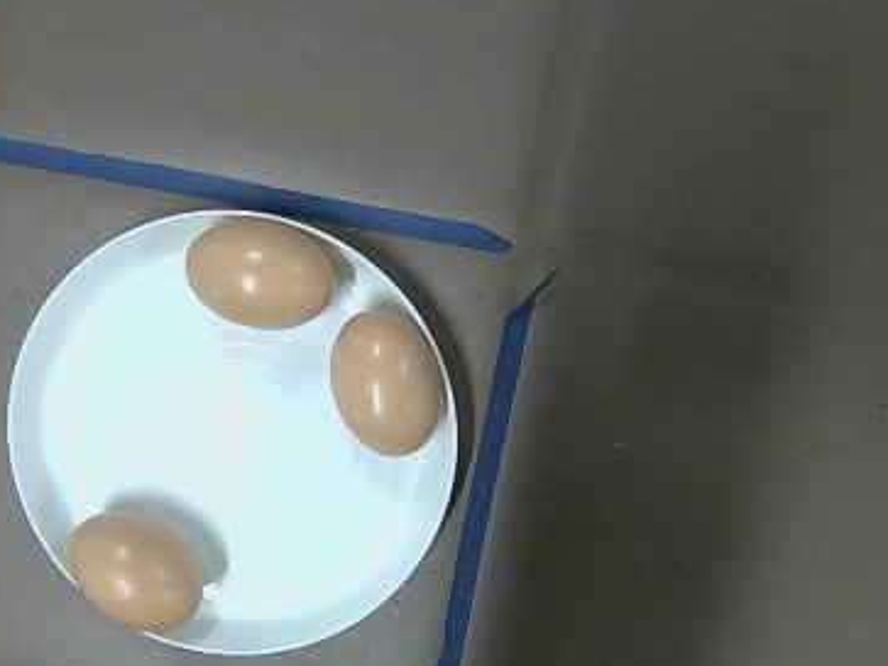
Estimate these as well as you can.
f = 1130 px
1. gripper aperture needed for the egg at pixel (255, 268)? Give it in meters. Roughly is fine.
0.06
2. Could you work out the distance between the egg at pixel (255, 268) and the plate at pixel (162, 410)? Give it in meters. Roughly is fine.
0.08
